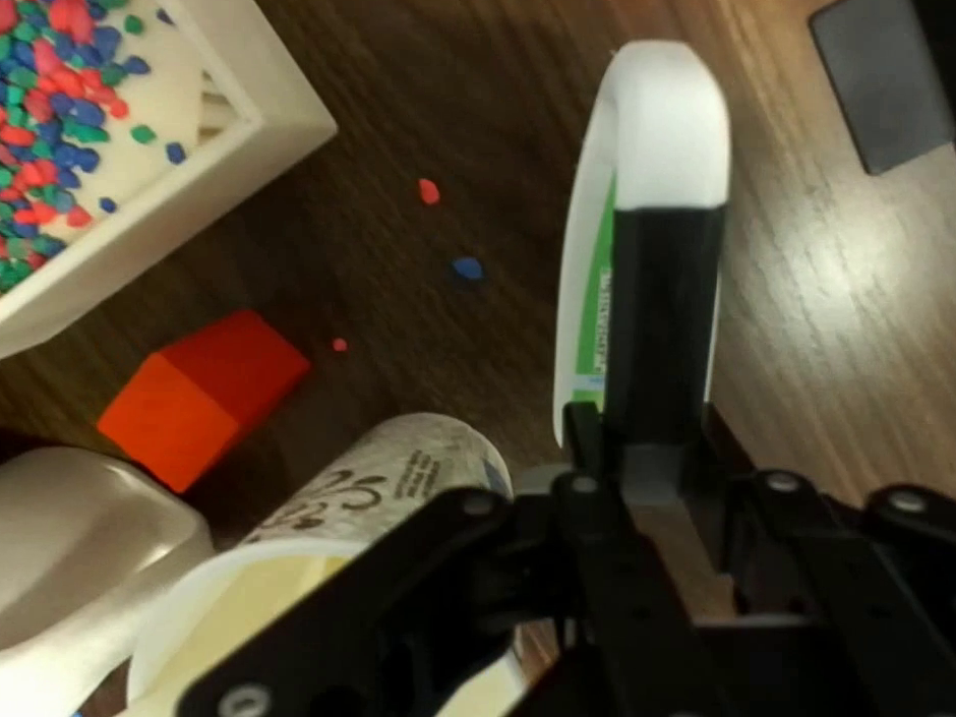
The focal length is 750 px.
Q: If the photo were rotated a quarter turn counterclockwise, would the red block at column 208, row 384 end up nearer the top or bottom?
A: Bottom.
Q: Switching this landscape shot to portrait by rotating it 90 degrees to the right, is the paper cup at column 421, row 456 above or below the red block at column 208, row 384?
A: Below.
